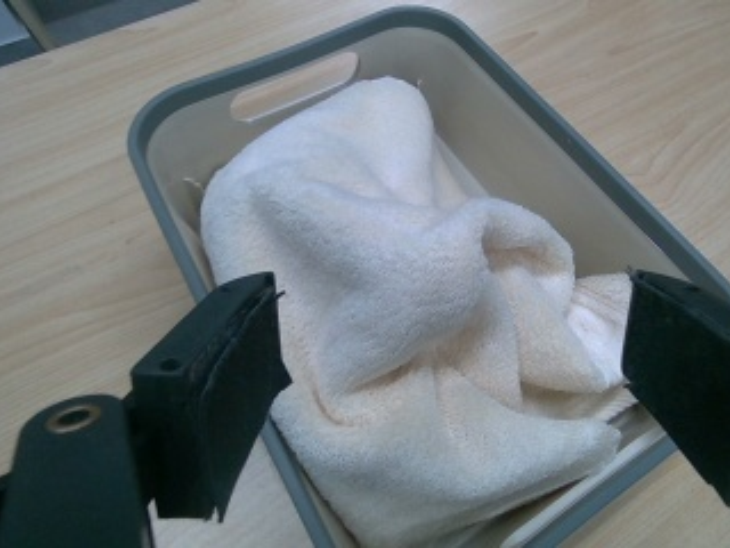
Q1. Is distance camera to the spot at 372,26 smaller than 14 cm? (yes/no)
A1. no

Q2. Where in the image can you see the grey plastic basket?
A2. 163,119

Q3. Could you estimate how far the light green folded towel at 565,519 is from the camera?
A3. can't see any light green folded towel

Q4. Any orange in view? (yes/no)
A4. no

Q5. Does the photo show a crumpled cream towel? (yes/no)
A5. yes

